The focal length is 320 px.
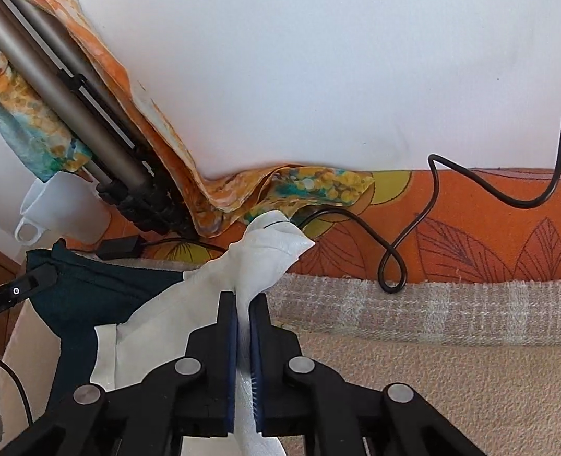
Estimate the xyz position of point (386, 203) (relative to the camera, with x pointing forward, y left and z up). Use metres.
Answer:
(0.204, -0.070, 0.015)

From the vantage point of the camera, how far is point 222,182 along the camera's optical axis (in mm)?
264

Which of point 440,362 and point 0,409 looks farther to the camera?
point 0,409

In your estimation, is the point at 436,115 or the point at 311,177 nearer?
the point at 436,115

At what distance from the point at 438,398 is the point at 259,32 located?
0.661ft

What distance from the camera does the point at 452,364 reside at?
0.131m

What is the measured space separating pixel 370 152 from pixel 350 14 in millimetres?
98

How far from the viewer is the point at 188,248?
26.1cm

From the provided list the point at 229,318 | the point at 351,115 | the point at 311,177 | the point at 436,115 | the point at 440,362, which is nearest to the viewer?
the point at 229,318

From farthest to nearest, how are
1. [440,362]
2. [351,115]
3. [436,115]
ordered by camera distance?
[351,115]
[436,115]
[440,362]

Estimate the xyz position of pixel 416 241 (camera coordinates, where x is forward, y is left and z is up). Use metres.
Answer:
(0.182, -0.083, -0.008)

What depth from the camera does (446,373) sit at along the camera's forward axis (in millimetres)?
129

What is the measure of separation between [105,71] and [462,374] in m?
0.237

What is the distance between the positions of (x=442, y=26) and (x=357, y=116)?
0.258ft

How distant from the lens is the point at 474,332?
138mm

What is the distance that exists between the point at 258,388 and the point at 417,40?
0.157 m

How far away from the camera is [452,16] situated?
10.6cm

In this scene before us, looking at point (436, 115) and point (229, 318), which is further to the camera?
point (436, 115)

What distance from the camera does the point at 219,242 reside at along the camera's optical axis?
0.245 meters

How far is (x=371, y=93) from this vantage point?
0.163m

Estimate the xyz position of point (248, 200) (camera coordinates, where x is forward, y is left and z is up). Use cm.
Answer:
(24.2, 2.4, 2.1)

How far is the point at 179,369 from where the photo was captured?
0.076m

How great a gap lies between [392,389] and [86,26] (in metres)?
0.216
